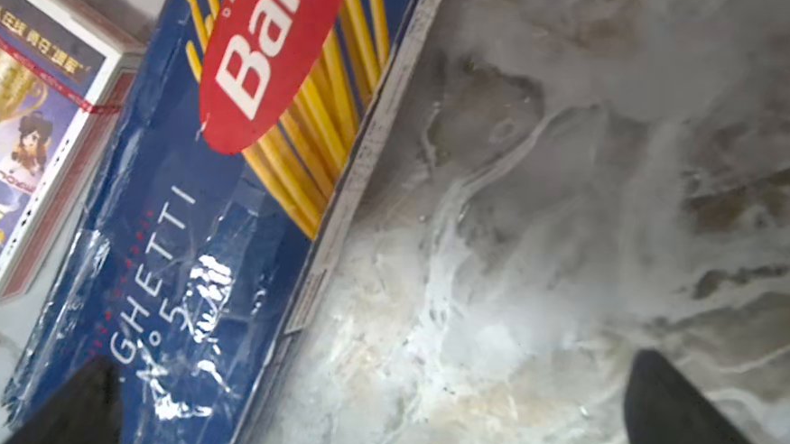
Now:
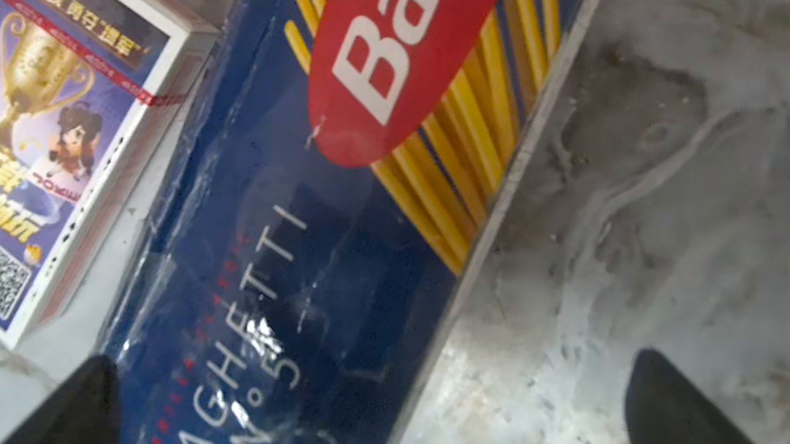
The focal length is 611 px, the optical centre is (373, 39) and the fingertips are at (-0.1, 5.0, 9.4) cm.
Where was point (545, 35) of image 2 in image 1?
[376, 47]
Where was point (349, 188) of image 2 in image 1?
[227, 169]
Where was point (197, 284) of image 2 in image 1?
[116, 252]
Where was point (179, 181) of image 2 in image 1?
[106, 171]
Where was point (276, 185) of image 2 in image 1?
[175, 170]
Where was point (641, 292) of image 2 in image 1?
[493, 262]
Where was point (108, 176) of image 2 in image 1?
[58, 171]
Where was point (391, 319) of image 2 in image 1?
[257, 272]
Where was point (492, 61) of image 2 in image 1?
[333, 68]
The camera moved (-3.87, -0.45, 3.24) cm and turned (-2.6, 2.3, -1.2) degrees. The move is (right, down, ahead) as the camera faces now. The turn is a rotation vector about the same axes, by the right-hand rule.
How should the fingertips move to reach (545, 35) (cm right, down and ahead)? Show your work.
In image 1: (376, 47)
Lens distortion: small
With the camera's turn undone = (376, 47) rotated by (2.6, -2.3, 1.2) degrees = (352, 19)
Parallax in x = 352 − 545 = -193 px
Pixels from centre = 352 − 373 = -21 px
Depth = (focal length × move right − pixels from centre × move ahead) ÷ parallax = (611 × (-3.87) − (-21) × 3.24) ÷ (-193) = (-2364.57 − (-68.04)) ÷ (-193) = -2296.53 ÷ (-193) = 11.9 cm
Right of the camera = (x − centre x) × depth ÷ focal length = (545 − 373) × 11.9 ÷ 611 = 3.3 cm
Down from the camera = (y − centre y) × depth ÷ focal length = (35 − 39) × 11.9 ÷ 611 = -0.1 cm
Offset = (right, down, depth) − fingertips = (3.3, -0.1, 11.9) − (-0.1, 5.0, 9.4) = (3.4, -5.1, 2.5) cm
Between the fingers? no
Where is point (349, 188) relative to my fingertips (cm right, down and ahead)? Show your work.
In image 1: (227, 169)
Lens distortion: small
With the camera's turn undone = (227, 169) rotated by (2.6, -2.3, 1.2) degrees = (200, 138)
Parallax in x = 200 − 349 = -149 px
Pixels from centre = 200 − 373 = -173 px
Depth = (focal length × move right − pixels from centre × move ahead) ÷ parallax = (611 × (-3.87) − (-173) × 3.24) ÷ (-149) = (-2364.57 − (-560.52)) ÷ (-149) = -1804.05 ÷ (-149) = 12.1 cm
Right of the camera ≈ -0.5 cm
Down from the camera ≈ 2.7 cm
Offset = (right, down, depth) − fingertips = (-0.5, 2.7, 12.1) − (-0.1, 5.0, 9.4) = (-0.4, -2.3, 2.7) cm
Between the fingers? no
